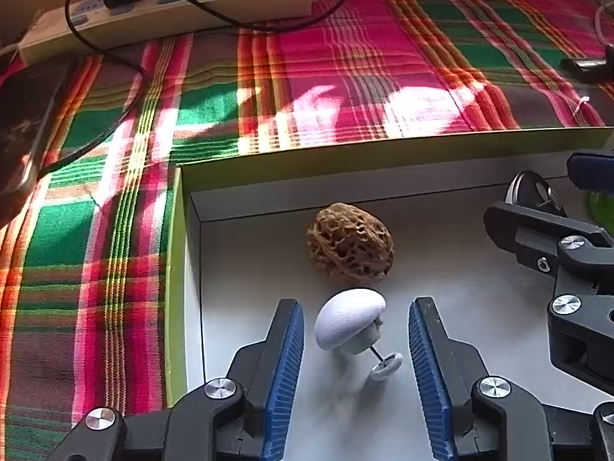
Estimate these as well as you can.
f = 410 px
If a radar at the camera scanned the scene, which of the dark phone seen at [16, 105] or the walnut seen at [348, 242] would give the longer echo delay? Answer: The dark phone
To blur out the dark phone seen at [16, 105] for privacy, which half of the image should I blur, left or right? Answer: Left
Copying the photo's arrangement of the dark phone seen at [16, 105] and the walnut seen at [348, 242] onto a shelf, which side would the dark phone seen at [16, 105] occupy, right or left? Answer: Left
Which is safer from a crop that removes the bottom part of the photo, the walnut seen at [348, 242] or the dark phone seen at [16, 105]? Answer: The dark phone
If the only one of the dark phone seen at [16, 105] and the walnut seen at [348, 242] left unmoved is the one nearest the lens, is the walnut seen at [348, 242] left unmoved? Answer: Yes
